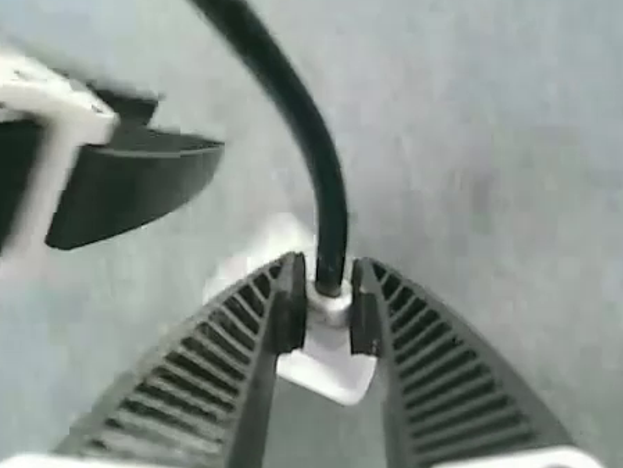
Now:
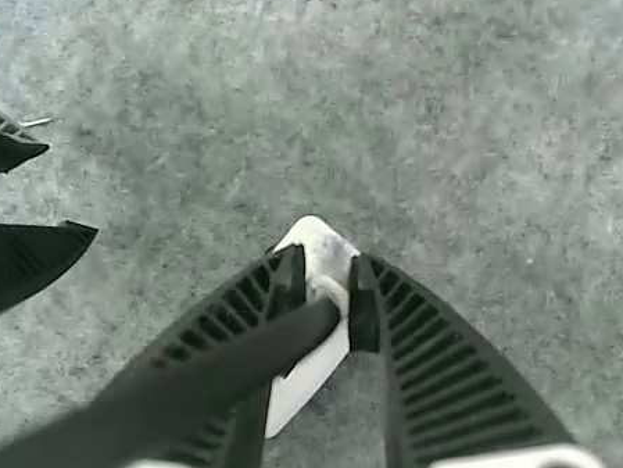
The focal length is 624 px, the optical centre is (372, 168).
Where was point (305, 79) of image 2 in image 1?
[293, 164]
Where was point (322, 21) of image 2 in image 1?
hidden
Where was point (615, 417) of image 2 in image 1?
hidden
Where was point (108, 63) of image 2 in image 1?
hidden
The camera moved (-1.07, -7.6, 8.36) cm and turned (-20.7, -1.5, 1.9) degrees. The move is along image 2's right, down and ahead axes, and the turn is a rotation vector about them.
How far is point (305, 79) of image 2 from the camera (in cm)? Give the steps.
In image 1: (293, 164)
Lens distortion: small
Without the rotation = (293, 164) rotated by (20.7, 1.5, -1.9) degrees = (301, -69)
Disparity in y = -69 − 79 = -148 px
Pixels from centre = -69 − 168 = -237 px
Depth = (focal length × move down − pixels from centre × move ahead) ÷ disparity = (624 × (-7.6) − (-237) × 8.36) ÷ (-148) = (-4742.4 − (-1981.32)) ÷ (-148) = -2761.08 ÷ (-148) = 18.7 cm
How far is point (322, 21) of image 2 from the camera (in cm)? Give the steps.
In image 1: hidden, so can't triangulate
Estimated depth ≈ 19.1 cm
